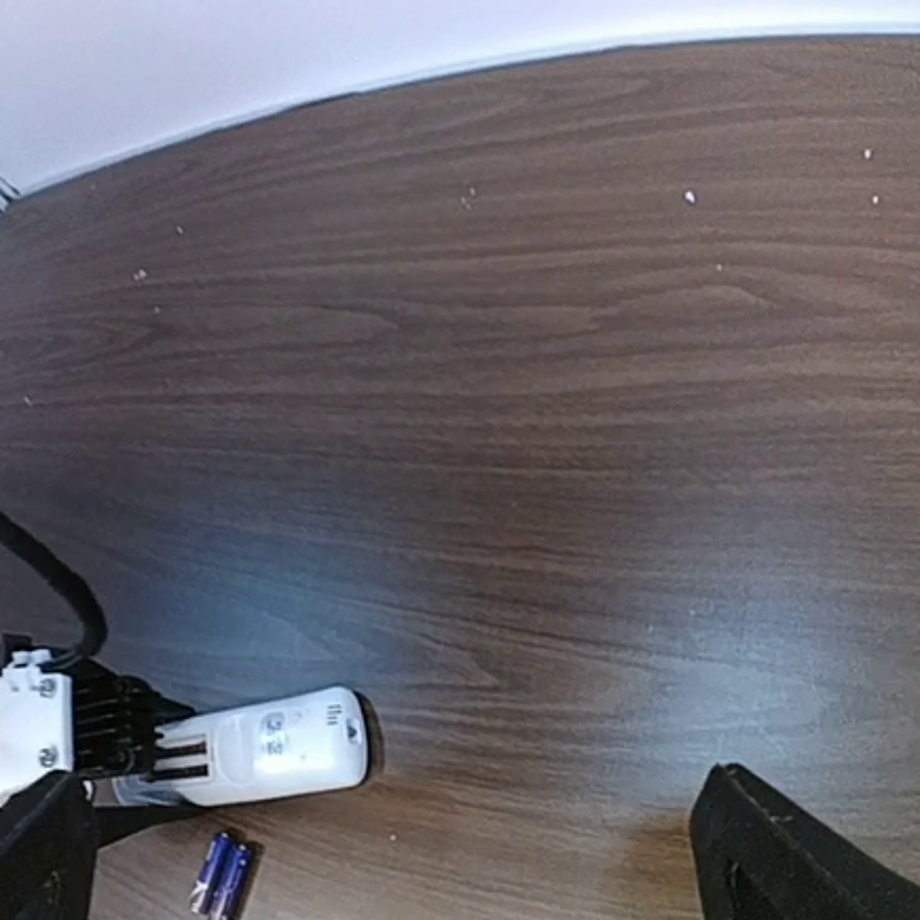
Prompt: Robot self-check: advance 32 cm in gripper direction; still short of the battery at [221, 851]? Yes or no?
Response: no

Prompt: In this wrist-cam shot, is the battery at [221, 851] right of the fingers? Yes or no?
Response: no

